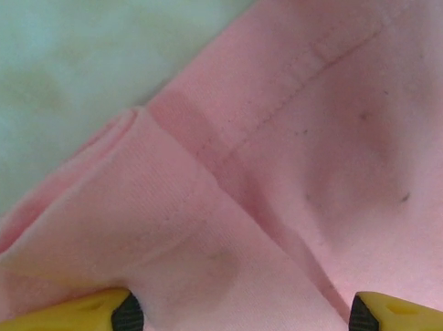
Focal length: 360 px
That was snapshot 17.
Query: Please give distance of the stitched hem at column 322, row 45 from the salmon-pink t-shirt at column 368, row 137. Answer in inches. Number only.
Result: 1.2
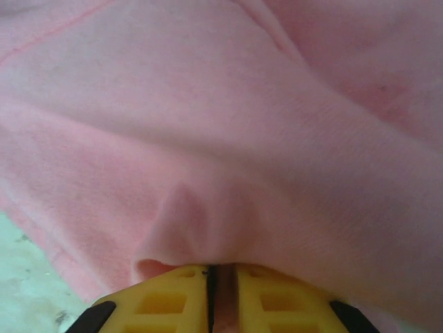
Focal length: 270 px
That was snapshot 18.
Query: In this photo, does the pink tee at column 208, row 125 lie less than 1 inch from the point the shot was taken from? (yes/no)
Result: No.
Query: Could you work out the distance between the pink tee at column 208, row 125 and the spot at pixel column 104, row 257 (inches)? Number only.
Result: 2.5
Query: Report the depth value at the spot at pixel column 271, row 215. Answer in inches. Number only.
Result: 3.1
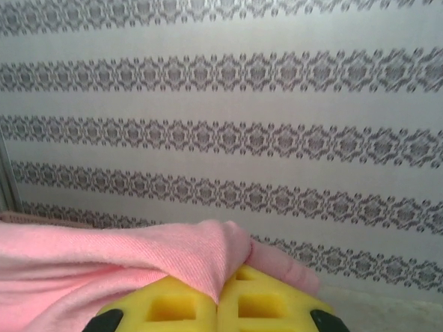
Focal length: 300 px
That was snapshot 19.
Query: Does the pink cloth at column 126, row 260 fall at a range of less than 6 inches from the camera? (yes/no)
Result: Yes.
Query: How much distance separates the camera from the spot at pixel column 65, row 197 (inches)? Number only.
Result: 33.0
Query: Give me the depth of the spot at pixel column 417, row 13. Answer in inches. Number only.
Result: 18.7
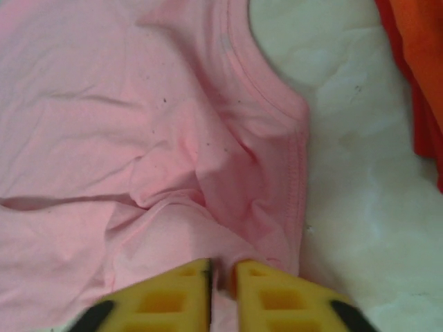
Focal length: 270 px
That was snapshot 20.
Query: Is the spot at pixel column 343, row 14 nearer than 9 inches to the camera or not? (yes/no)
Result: Yes.
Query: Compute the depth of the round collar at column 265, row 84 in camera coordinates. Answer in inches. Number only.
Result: 7.2
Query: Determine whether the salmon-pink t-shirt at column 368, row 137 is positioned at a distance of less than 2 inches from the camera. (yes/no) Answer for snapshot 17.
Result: No.
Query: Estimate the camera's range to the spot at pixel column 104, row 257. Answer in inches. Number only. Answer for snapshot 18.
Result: 4.0
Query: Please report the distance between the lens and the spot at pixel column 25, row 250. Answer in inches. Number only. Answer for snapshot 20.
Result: 10.2
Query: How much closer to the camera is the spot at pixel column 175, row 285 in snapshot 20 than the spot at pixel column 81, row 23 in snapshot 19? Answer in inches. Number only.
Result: 22.8
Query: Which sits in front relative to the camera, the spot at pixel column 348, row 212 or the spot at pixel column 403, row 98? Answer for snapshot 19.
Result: spot at pixel column 403, row 98
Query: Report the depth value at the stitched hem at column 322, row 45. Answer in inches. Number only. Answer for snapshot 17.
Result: 3.7
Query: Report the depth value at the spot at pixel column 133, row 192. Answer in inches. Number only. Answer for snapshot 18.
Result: 3.8
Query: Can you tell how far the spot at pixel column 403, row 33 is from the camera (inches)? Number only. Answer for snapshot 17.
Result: 3.9
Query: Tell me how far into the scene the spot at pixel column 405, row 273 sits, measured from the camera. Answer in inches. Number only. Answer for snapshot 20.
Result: 5.6
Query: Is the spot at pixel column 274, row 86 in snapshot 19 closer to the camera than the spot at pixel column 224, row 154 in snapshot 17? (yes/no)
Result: No.
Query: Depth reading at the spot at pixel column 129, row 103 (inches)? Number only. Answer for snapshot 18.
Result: 3.5
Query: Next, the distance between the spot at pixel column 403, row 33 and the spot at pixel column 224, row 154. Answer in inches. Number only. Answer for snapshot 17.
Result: 2.5
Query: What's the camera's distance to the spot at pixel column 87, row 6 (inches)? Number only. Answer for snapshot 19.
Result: 24.9
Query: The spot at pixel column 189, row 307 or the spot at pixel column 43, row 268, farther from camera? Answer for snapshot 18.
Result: spot at pixel column 43, row 268
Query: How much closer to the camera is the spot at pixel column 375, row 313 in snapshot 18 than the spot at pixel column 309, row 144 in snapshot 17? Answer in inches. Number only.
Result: 0.9
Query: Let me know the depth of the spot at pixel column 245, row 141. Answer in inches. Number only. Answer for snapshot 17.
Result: 3.7
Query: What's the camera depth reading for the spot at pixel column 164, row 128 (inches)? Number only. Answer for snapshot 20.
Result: 8.1
